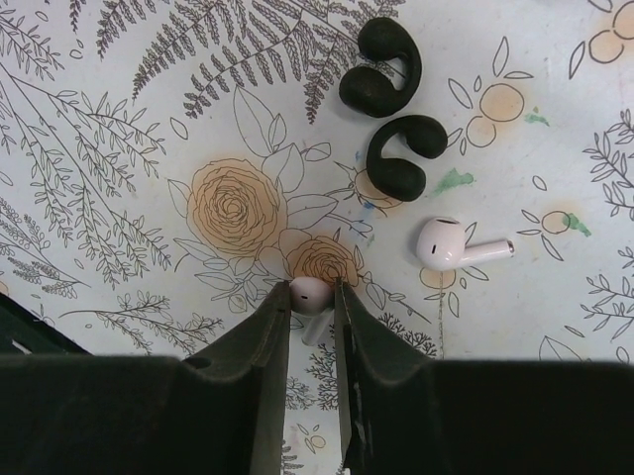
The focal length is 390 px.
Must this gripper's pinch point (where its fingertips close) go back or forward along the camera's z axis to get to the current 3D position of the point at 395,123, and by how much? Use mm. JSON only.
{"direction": "back", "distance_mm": 27}

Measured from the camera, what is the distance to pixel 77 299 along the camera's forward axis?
184 millimetres

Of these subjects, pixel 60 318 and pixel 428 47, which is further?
pixel 60 318

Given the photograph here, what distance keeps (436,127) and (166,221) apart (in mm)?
109

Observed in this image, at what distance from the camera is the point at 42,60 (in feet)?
0.477

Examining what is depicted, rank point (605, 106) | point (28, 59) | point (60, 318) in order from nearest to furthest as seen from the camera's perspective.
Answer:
point (605, 106) → point (28, 59) → point (60, 318)

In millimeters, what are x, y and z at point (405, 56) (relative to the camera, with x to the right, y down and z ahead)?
(26, -55, 115)

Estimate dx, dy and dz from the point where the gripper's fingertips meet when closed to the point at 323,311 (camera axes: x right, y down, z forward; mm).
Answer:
(4, 8, 0)

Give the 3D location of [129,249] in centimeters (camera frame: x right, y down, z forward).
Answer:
(-8.1, 0.3, 16.7)

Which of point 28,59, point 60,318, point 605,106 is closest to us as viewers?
point 605,106

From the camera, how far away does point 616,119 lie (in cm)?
11.3

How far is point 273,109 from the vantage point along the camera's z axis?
13.4cm

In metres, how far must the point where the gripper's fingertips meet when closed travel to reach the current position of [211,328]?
0.055

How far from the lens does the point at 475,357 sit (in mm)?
150

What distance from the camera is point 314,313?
14.8 cm

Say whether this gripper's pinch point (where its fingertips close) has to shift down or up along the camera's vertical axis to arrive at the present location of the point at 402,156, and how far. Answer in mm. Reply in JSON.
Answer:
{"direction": "up", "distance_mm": 47}

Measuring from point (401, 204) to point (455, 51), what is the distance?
1.96 inches

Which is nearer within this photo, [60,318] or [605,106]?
[605,106]

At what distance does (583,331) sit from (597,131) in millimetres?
70

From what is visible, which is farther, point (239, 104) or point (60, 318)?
point (60, 318)

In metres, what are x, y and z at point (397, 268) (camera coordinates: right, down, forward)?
(0.030, 0.010, 0.144)

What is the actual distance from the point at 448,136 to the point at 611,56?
0.156 feet

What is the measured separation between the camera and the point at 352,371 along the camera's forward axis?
8.1cm

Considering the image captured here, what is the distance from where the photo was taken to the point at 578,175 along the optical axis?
12.1 cm

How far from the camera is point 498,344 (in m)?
0.146

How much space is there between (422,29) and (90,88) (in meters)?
0.121

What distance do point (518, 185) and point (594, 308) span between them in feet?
0.172
